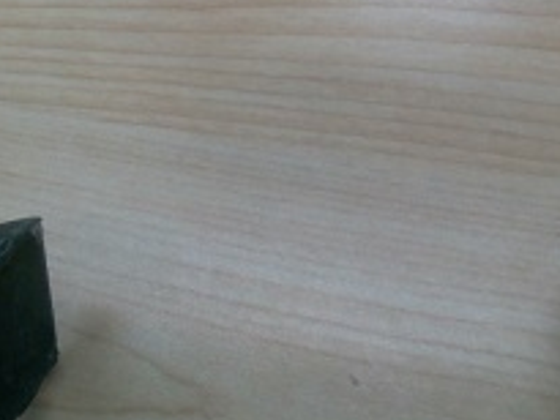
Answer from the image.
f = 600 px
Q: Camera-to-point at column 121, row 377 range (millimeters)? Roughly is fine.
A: about 101 millimetres
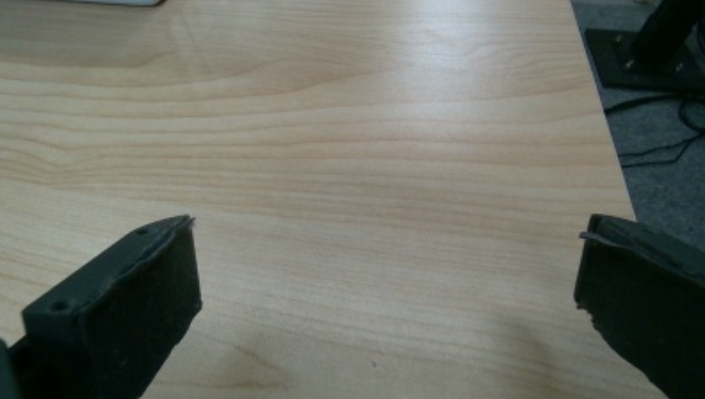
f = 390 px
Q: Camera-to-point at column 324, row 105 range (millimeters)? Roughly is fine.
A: about 170 millimetres
